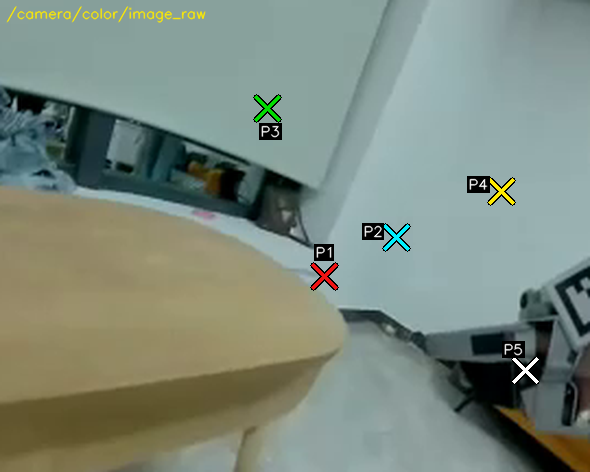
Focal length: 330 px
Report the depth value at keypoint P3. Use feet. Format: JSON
{"estimate_ft": 3.8}

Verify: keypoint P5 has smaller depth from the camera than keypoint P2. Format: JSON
{"estimate": true}

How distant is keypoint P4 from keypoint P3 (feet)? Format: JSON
{"estimate_ft": 4.9}

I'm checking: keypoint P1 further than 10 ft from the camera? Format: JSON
{"estimate": false}

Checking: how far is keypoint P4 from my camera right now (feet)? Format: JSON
{"estimate_ft": 6.2}

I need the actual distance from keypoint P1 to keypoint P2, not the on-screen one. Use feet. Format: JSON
{"estimate_ft": 2.0}

